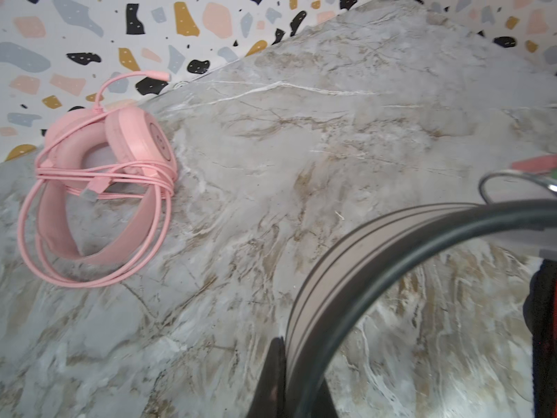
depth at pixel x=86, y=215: 15 in
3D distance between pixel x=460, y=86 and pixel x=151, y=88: 23 in
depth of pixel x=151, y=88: 20 in
